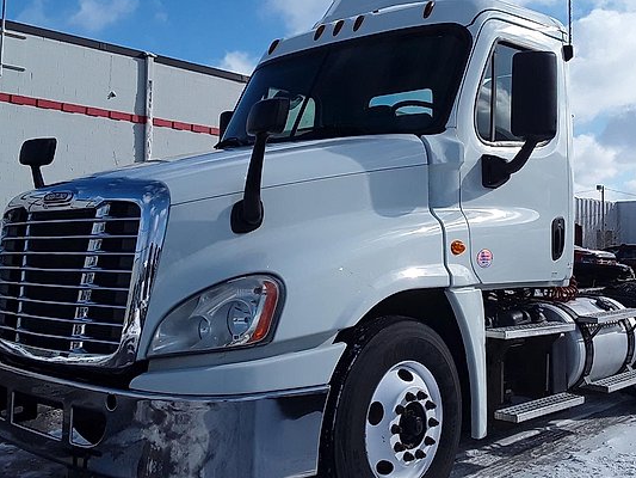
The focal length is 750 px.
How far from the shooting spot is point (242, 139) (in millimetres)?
4971

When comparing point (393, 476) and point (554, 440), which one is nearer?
point (393, 476)

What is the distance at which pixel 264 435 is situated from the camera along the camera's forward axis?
3.09m

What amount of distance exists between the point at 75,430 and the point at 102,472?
0.77 feet

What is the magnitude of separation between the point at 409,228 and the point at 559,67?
6.95 feet

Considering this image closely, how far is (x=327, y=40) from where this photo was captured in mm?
4894

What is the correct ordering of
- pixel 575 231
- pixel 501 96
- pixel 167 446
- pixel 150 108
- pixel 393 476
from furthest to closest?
pixel 150 108 > pixel 575 231 > pixel 501 96 > pixel 393 476 > pixel 167 446

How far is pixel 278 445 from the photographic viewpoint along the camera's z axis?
3134 mm

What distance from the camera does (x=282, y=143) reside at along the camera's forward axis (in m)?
4.15

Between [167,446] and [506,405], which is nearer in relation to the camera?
[167,446]

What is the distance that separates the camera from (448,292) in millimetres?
3877

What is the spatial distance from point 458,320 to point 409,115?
119cm

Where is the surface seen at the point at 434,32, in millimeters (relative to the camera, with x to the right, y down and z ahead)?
(699, -1232, 4419)

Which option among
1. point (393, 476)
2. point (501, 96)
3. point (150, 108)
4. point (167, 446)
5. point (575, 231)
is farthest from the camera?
point (150, 108)

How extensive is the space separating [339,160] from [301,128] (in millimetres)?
849

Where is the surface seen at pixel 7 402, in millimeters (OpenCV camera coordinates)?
(-1488, 783, 3762)

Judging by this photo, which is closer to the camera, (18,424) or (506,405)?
(18,424)

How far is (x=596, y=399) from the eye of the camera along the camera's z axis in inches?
263

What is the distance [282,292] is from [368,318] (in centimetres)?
62

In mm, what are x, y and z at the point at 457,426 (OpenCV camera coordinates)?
(725, 969, 3860)

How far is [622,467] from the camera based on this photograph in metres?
4.48

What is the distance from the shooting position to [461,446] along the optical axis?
5055mm

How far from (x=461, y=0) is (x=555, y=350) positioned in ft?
7.68
